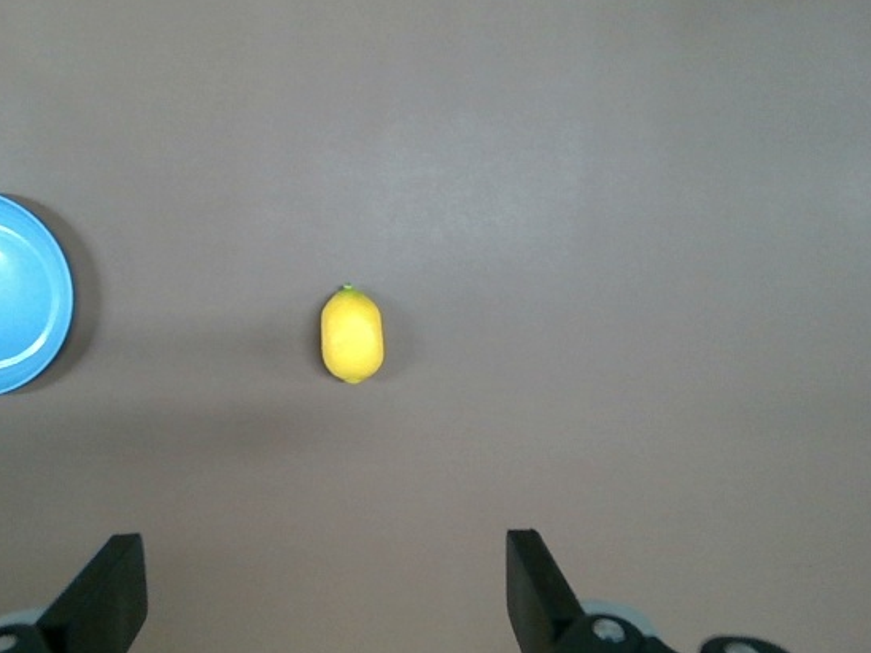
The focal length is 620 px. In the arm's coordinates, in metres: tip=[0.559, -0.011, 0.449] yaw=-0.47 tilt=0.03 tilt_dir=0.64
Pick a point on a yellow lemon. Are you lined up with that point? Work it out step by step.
Yellow lemon: at (352, 316)
Where the gripper would land: (345, 344)
Error right in the picture ≈ 0.006 m
Error up in the picture ≈ 0.024 m
Picture right, in the arm's axes = (cos(yaw), sin(yaw)) = (cos(-0.47), sin(-0.47)) = (0.892, -0.453)
Picture up, in the arm's axes = (-sin(yaw), cos(yaw)) = (0.453, 0.892)
Move = error right * picture right + error up * picture up = 0.006 * (0.892, -0.453) + 0.024 * (0.453, 0.892) = (0.016, 0.019) m
Goal = tip + move = (0.559, -0.011) + (0.016, 0.019) = (0.575, 0.008) m
Distance to move = sqrt(0.016^2 + 0.019^2) = 0.025 m
Lined up (within 0.02 m)? 0.025 >= 0.02, so no
